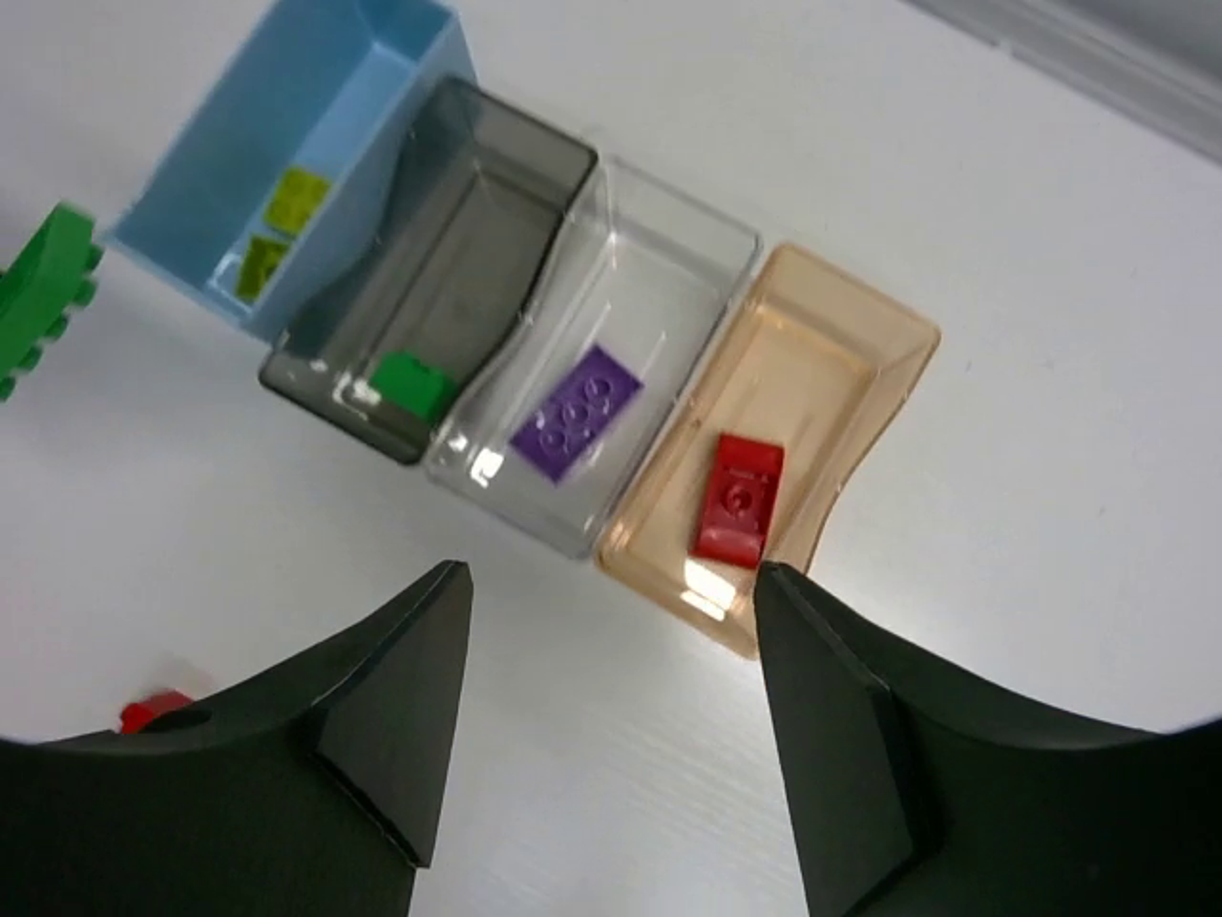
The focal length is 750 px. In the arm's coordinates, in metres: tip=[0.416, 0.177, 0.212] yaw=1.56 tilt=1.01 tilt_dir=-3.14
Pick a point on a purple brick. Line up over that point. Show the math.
Purple brick: pixel (566, 425)
Where the gripper would land: (622, 581)
Gap right in the picture ≈ -0.026 m
Gap up in the picture ≈ 0.074 m
Picture right, in the arm's axes = (cos(yaw), sin(yaw)) = (cos(1.56), sin(1.56)) = (0.011, 1.000)
Picture up, in the arm's axes = (-sin(yaw), cos(yaw)) = (-1.000, 0.011)
Move = gap right × picture right + gap up × picture up = -0.026 × (0.011, 1.000) + 0.074 × (-1.000, 0.011) = (-0.074, -0.025) m
Target = tip + move = (0.416, 0.177) + (-0.074, -0.025) = (0.342, 0.152) m
Length of the move = √((-0.074)² + (-0.025)²) = 0.078 m
Lined up before moving (within 0.02 m)? 0.078 ≥ 0.02, so no
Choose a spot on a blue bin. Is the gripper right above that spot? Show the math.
Blue bin: pixel (325, 90)
Where the gripper would land: (622, 581)
Gap right in the picture ≈ -0.151 m
Gap up in the picture ≈ 0.247 m
Picture right, in the arm's axes = (cos(yaw), sin(yaw)) = (cos(1.56), sin(1.56)) = (0.011, 1.000)
Picture up, in the arm's axes = (-sin(yaw), cos(yaw)) = (-1.000, 0.011)
Move = gap right × picture right + gap up × picture up = -0.151 × (0.011, 1.000) + 0.247 × (-1.000, 0.011) = (-0.249, -0.148) m
Target = tip + move = (0.416, 0.177) + (-0.249, -0.148) = (0.167, 0.029) m
Length of the move = √((-0.249)² + (-0.148)²) = 0.290 m
Lined up (within 0.02 m)? 0.290 ≥ 0.02, so no
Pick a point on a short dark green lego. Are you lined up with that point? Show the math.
Short dark green lego: pixel (409, 383)
Where the gripper would land: (622, 581)
Gap right in the picture ≈ -0.097 m
Gap up in the picture ≈ 0.091 m
Picture right, in the arm's axes = (cos(yaw), sin(yaw)) = (cos(1.56), sin(1.56)) = (0.011, 1.000)
Picture up, in the arm's axes = (-sin(yaw), cos(yaw)) = (-1.000, 0.011)
Move = gap right × picture right + gap up × picture up = -0.097 × (0.011, 1.000) + 0.091 × (-1.000, 0.011) = (-0.092, -0.096) m
Target = tip + move = (0.416, 0.177) + (-0.092, -0.096) = (0.324, 0.081) m
Length of the move = √((-0.092)² + (-0.096)²) = 0.133 m
Lined up (within 0.02 m)? 0.133 ≥ 0.02, so no
